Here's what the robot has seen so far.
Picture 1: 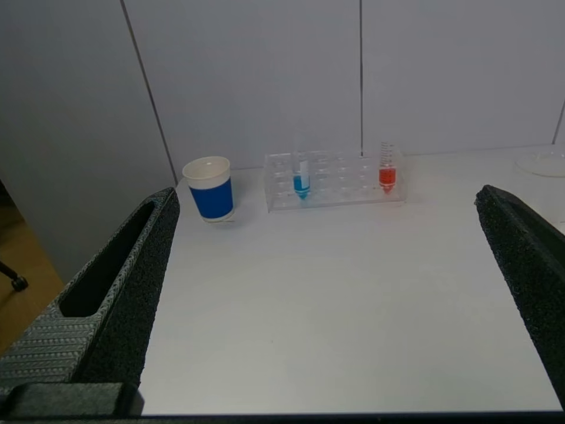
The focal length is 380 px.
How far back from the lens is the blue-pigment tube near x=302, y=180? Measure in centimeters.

63.8

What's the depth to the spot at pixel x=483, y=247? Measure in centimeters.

51.5

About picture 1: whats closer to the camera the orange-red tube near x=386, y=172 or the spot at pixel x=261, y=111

orange-red tube near x=386, y=172

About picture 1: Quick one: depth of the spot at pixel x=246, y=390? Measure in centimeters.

39.2

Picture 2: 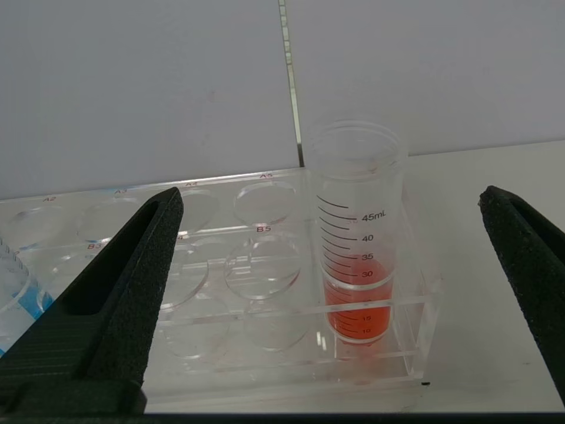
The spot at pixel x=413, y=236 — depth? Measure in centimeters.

25.0

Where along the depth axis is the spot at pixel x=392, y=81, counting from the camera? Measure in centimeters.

26.4

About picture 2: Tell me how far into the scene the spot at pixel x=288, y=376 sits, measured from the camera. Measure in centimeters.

19.4

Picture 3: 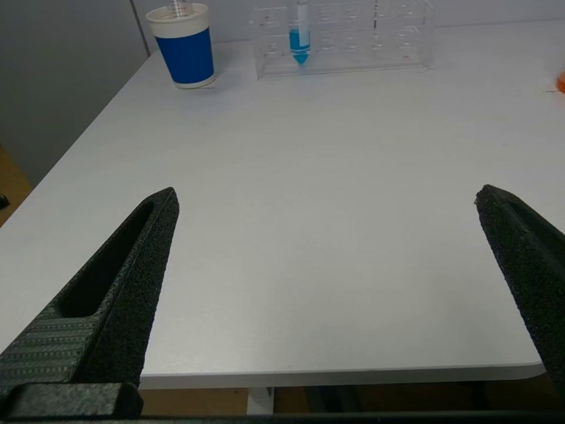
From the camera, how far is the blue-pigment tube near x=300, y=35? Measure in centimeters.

50.5

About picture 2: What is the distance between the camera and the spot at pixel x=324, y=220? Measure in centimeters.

12.2

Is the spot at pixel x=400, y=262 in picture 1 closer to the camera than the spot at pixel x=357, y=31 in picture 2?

no

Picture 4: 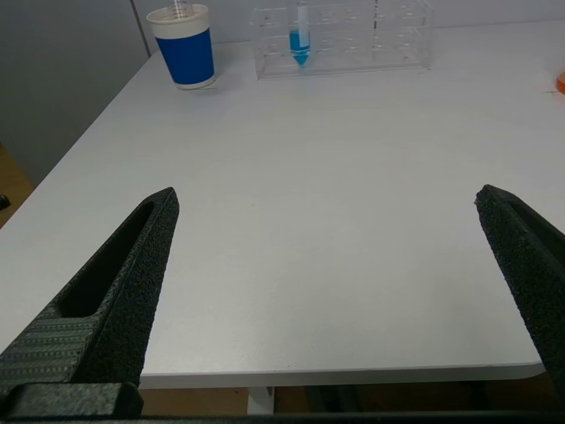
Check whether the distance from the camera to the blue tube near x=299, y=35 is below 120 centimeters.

yes

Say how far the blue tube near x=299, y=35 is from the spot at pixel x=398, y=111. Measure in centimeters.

18.5

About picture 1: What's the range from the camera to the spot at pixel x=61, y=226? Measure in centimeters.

101.3

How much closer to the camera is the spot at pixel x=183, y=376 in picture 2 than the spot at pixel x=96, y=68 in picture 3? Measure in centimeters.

57.9

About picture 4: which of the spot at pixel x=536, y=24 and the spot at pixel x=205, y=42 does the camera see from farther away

spot at pixel x=536, y=24

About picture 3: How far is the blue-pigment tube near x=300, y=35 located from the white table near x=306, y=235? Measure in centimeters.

33.0

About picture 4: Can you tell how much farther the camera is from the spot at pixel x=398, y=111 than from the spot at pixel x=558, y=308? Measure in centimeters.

34.0

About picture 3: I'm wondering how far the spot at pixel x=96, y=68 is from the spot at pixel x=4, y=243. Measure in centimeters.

57.1

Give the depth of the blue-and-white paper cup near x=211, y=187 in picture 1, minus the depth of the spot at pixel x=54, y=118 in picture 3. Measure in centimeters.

-27.1

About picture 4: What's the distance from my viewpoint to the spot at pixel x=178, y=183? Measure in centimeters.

36.4

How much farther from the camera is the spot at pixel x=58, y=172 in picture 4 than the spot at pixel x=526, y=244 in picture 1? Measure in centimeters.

31.4

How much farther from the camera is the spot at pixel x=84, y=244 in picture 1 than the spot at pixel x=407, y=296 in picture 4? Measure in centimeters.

80.3

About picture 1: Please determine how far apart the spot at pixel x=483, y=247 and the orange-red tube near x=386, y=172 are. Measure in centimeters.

20.4

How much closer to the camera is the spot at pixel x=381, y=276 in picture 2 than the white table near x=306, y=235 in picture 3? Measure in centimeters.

16.0

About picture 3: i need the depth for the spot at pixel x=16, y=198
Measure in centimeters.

172.4

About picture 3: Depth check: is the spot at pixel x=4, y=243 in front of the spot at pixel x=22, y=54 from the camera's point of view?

yes

